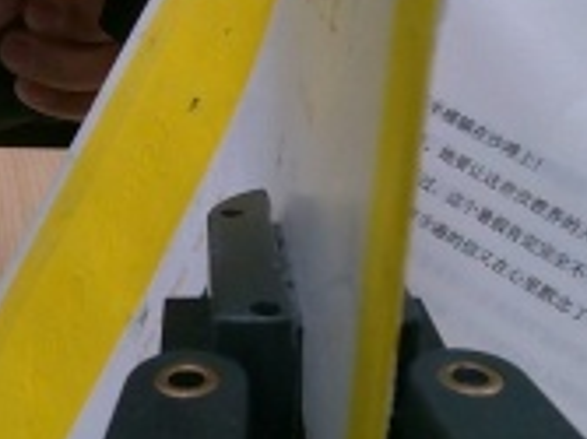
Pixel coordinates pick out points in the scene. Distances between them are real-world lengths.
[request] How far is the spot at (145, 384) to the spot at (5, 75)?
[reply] Somewhere around 19.9 centimeters.
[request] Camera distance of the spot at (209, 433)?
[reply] About 6.1 centimeters from the camera.
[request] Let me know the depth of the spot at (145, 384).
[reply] I'd say 6.7 centimeters.
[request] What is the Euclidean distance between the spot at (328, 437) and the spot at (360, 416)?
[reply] The distance is about 0.7 centimeters.
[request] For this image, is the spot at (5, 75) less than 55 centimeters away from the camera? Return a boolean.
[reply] true
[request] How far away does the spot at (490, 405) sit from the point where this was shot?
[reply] That's 6.9 centimeters.
